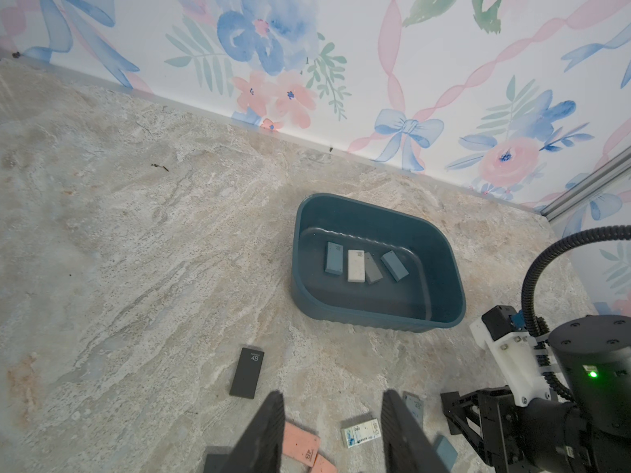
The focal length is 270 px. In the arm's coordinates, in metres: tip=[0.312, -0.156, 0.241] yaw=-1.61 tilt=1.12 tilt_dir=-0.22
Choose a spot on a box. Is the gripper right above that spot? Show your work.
Box: pixel (301, 218)
Going straight down, the gripper lands at: (253, 435)
Offset right in the picture ≈ 0.015 m
Offset up in the picture ≈ 0.212 m
Picture right, in the arm's axes = (cos(yaw), sin(yaw)) = (cos(-1.61), sin(-1.61)) = (-0.039, -0.999)
Picture up, in the arm's axes = (-sin(yaw), cos(yaw)) = (0.999, -0.039)
Move = offset right × picture right + offset up × picture up = 0.015 × (-0.039, -0.999) + 0.212 × (0.999, -0.039) = (0.211, -0.023) m
New position = tip + move = (0.312, -0.156) + (0.211, -0.023) = (0.523, -0.179) m
Length of the move = √(0.211² + (-0.023)²) = 0.212 m
Lined up (within 0.02 m)? 0.212 ≥ 0.02, so no
